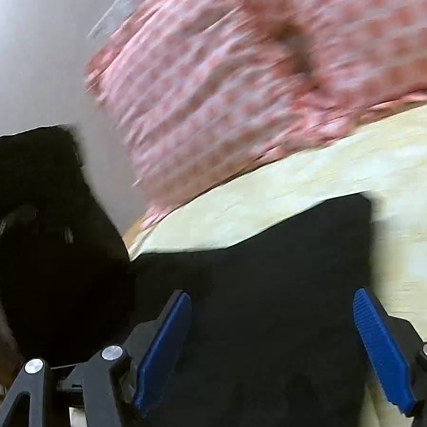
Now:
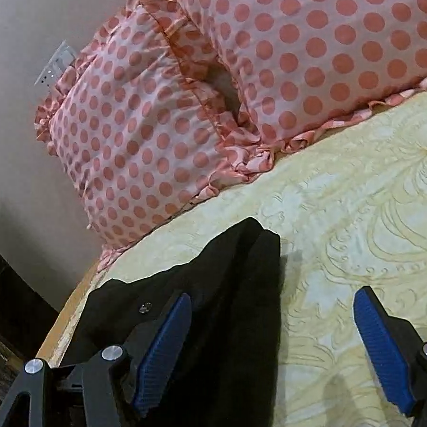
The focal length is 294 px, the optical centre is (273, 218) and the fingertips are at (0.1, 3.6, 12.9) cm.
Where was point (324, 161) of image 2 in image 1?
[410, 133]
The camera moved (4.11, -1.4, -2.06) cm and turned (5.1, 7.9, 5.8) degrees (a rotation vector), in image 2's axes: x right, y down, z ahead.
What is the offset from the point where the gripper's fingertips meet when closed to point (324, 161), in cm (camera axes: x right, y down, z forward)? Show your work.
Same point in image 1: (410, 133)
Lens distortion: too large to triangulate
Depth by eye ≈ 33.2 cm
Right of the camera ≈ 6.0 cm
Down from the camera ≈ -6.6 cm
From the fingertips = (right, down, depth) − fingertips = (6.0, -6.6, 33.2) − (0.1, 3.6, 12.9) = (5.9, -10.2, 20.3) cm
If I closed now, would that point be between the fingertips? no
